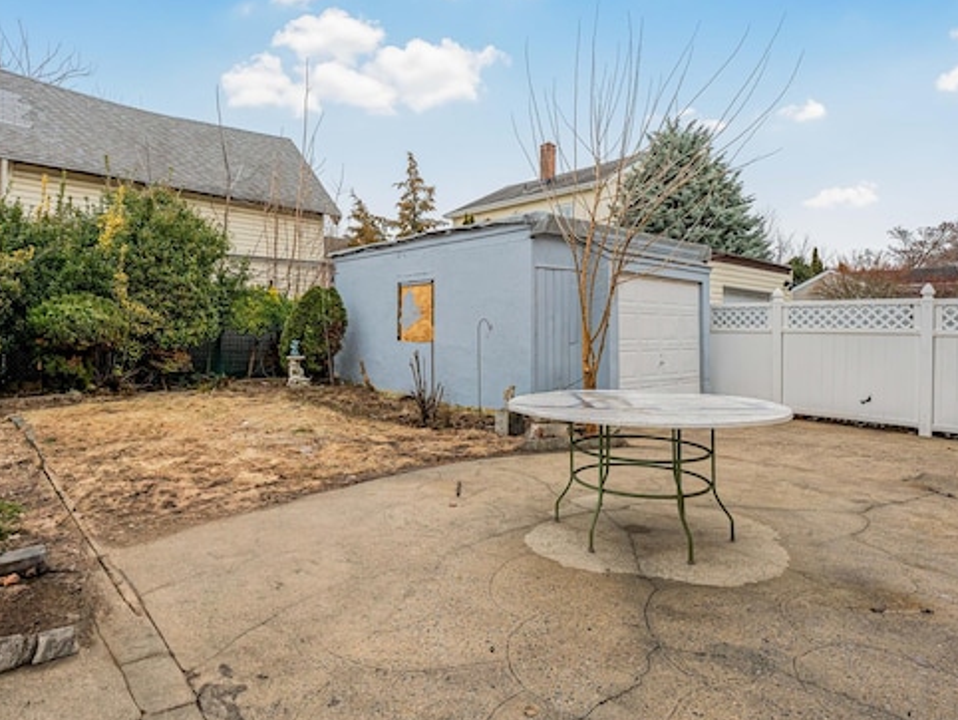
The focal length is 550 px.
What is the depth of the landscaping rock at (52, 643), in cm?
184.2
